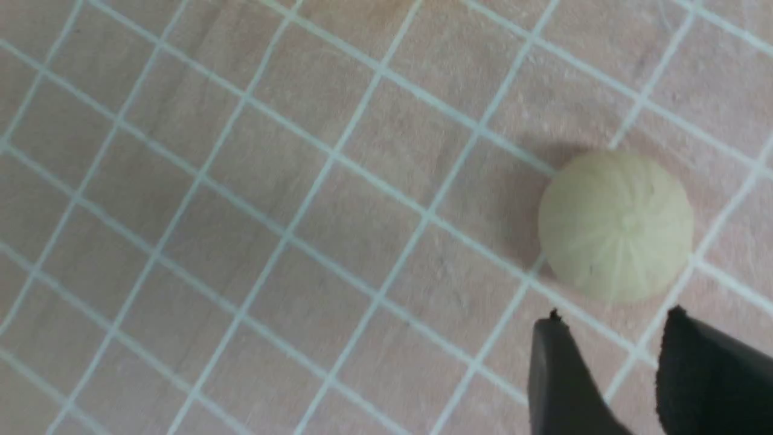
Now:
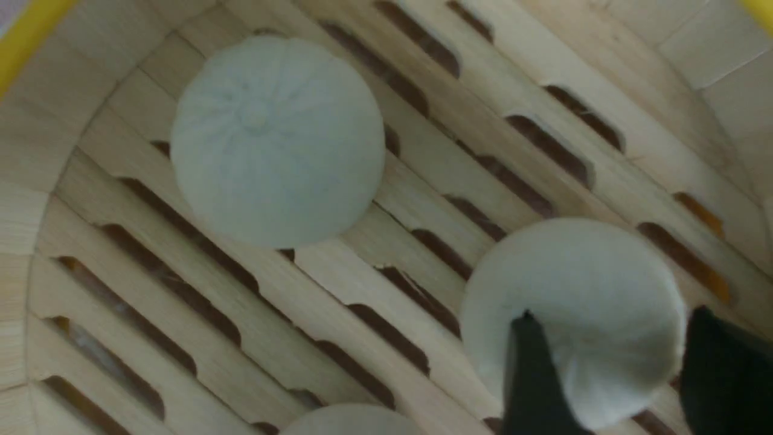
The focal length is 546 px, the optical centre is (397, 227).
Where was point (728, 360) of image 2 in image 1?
on the gripper
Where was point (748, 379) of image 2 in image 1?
on the gripper
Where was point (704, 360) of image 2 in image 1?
on the gripper
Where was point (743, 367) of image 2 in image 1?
on the gripper
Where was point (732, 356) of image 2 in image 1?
on the gripper
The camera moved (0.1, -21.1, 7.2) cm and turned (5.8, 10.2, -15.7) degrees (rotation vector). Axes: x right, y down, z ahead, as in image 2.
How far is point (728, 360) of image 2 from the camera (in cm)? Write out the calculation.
In image 1: it moves with the camera, so can't triangulate
Estimated depth ≈ 9.2 cm
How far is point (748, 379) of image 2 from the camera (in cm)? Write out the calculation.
In image 1: it moves with the camera, so can't triangulate
Estimated depth ≈ 8.7 cm
